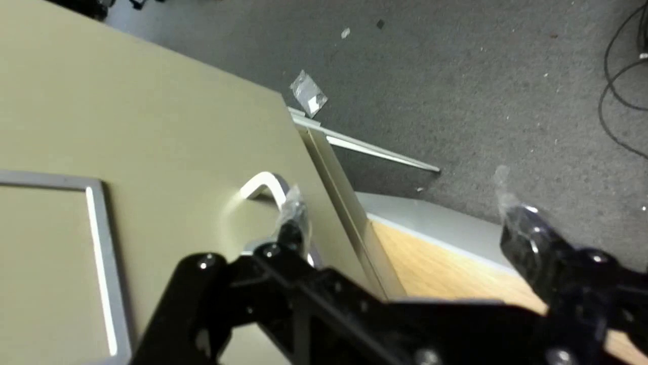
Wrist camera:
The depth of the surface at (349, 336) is 7.9 centimetres.
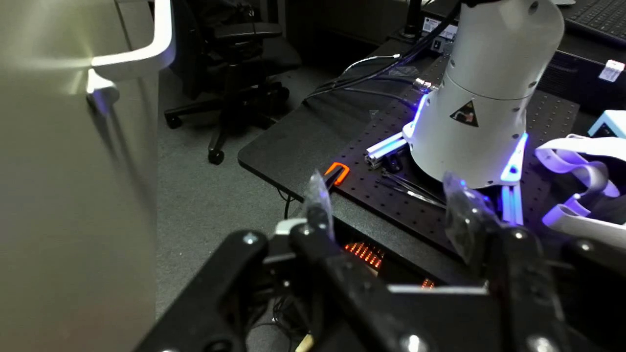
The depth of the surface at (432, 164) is 53.0 centimetres.
